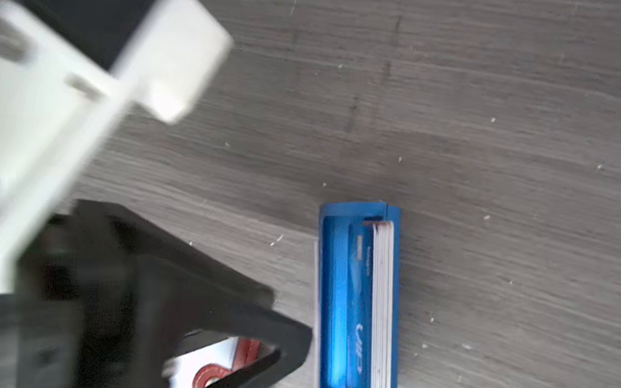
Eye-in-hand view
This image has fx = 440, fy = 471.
Depth estimate for the blue card at <359, 317>, please. Reply in plain English. -> In this image, the depth of the blue card at <359, 317> is roughly 20.4 cm.
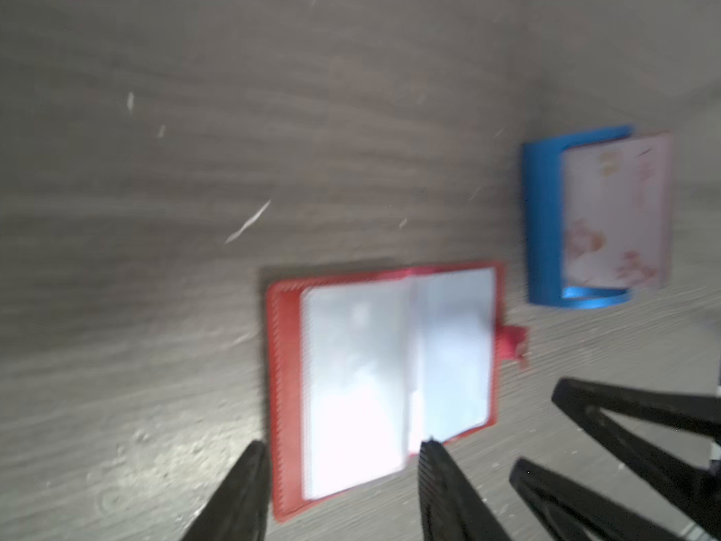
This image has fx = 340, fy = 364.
Depth estimate for the blue rack at <539, 223>, please. Reply in plain English. -> In this image, the depth of the blue rack at <539, 223> is roughly 23.4 cm.
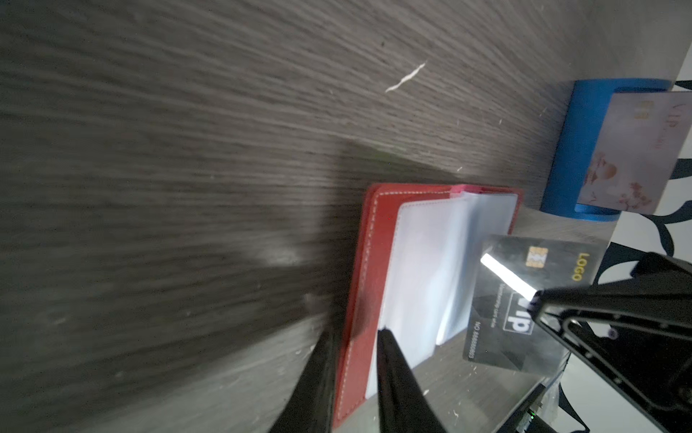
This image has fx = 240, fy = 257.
Depth estimate for pixel <207, 243>, please. Reply in plain English. -> In this image, the depth of pixel <207, 243> is roughly 7.3 cm.
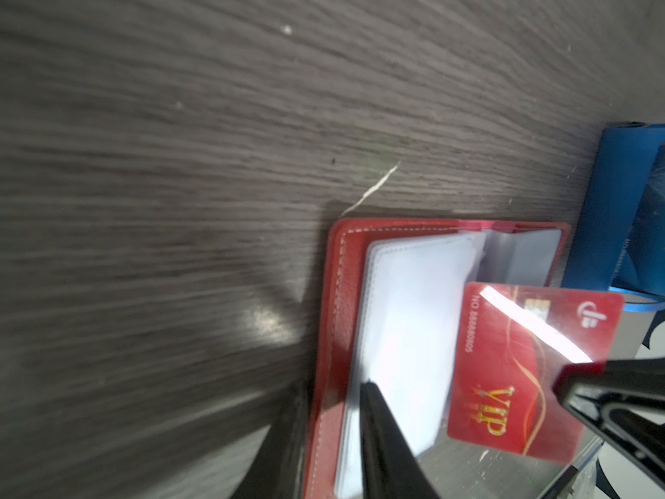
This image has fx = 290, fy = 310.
Depth estimate for the blue rack at <611, 206>, please. Reply in plain English. -> In this image, the depth of the blue rack at <611, 206> is roughly 17.3 cm.
